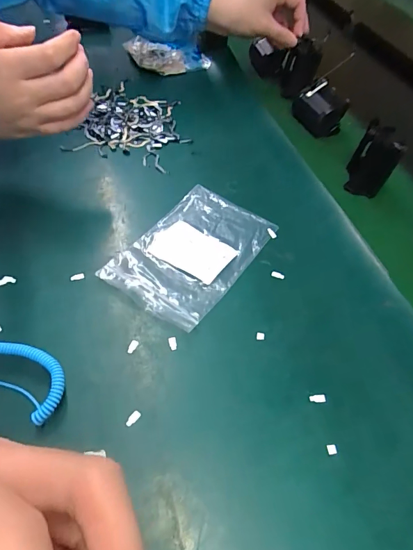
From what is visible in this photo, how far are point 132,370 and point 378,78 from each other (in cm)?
76.8

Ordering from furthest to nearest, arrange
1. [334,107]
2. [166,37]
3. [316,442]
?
[166,37] > [334,107] > [316,442]

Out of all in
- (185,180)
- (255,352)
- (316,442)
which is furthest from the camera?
(185,180)

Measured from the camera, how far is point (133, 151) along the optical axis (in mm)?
454

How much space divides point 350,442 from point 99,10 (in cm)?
57.6

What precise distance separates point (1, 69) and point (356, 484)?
1.325ft

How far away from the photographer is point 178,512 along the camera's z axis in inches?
9.17

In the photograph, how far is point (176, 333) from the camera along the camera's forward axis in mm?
305

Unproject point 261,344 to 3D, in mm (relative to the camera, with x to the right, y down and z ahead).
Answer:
(44, 55, 308)

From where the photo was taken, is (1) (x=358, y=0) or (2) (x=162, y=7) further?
(1) (x=358, y=0)

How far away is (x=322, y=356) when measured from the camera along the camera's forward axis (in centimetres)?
30.6

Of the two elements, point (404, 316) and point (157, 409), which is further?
point (404, 316)

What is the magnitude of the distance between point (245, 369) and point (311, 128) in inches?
14.44

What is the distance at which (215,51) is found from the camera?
1.995 ft

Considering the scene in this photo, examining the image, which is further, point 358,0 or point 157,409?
point 358,0

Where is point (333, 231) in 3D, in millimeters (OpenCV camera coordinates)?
(126, -43, 385)

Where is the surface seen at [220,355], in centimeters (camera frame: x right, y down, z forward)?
(1.1, 6.2, 29.8)

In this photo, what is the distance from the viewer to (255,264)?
1.173ft

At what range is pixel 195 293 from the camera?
0.329 m

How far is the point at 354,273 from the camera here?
14.09 inches

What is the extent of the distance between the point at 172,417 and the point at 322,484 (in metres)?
0.106

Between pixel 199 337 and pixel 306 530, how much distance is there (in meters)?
0.143

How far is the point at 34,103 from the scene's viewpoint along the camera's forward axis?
0.339 m
